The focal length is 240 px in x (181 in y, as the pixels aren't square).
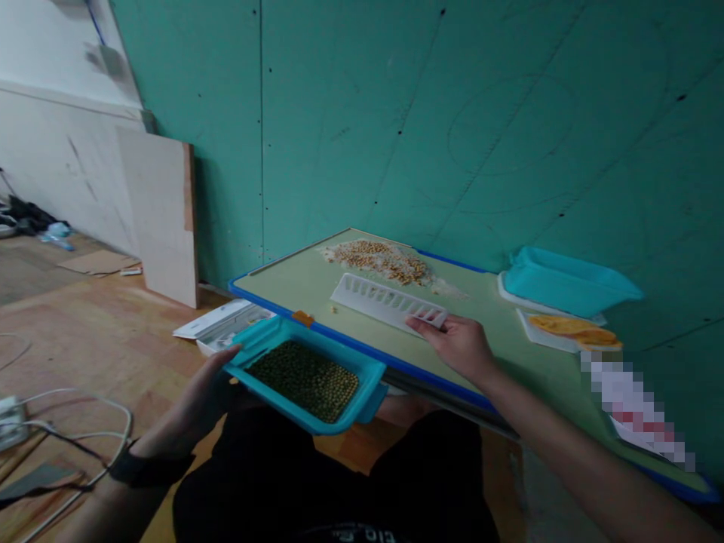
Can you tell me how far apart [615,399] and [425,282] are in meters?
0.346

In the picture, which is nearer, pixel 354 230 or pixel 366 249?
pixel 366 249

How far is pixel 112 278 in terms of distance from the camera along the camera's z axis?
50.99 inches

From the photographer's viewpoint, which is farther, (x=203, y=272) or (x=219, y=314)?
(x=203, y=272)

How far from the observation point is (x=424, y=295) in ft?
1.564

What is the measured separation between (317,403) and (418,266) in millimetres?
393

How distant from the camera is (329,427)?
24.6 centimetres

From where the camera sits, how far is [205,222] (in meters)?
1.035

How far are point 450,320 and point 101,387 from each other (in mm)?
1301

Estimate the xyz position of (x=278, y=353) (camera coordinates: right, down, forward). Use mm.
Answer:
(-142, 185, 396)

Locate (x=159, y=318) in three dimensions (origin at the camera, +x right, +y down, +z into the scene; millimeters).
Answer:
(-992, 303, 1116)

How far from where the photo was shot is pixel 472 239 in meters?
0.609

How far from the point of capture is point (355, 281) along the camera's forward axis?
0.303 meters

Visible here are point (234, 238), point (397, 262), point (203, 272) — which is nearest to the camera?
point (397, 262)

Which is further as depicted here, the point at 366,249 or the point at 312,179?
the point at 312,179

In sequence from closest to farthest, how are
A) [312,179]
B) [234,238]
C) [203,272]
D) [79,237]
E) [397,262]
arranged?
1. [397,262]
2. [312,179]
3. [234,238]
4. [203,272]
5. [79,237]

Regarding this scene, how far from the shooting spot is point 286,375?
0.363m

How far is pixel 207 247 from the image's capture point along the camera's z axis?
1.141m

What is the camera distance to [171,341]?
102.1cm

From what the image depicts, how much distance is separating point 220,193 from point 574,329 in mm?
1160

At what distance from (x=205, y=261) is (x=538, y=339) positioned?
56.07 inches

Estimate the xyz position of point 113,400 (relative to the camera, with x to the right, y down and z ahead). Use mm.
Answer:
(-870, 599, 793)

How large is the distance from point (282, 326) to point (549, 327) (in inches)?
18.84
